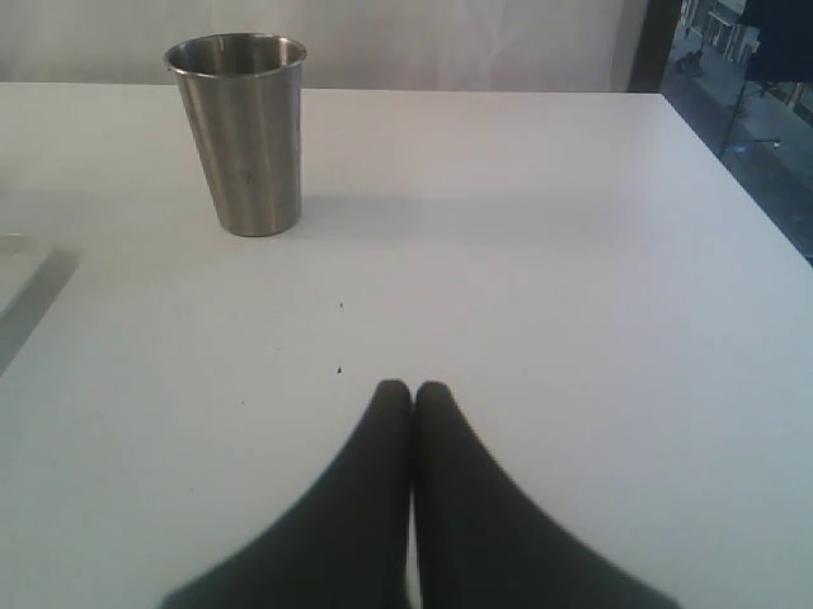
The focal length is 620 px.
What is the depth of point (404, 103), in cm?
68.8
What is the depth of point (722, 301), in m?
0.397
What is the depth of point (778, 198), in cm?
204.8
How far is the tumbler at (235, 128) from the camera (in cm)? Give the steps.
Real span: about 14.0 cm
Endpoints: (235, 33), (235, 234)
Apparent span = 234 - 33 = 201 px
Depth = focal length * real span / apparent span = 620 * 14.0 / 201 = 43.2 cm
